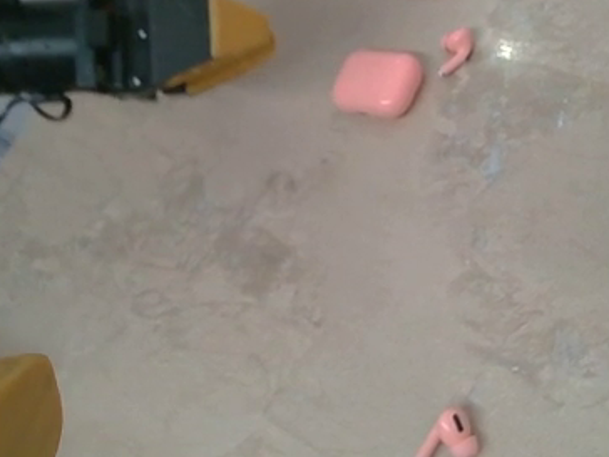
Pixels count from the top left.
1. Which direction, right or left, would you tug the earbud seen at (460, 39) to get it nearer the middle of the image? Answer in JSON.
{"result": "left"}
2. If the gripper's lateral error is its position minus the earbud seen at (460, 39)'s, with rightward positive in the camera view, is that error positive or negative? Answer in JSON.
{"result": "negative"}
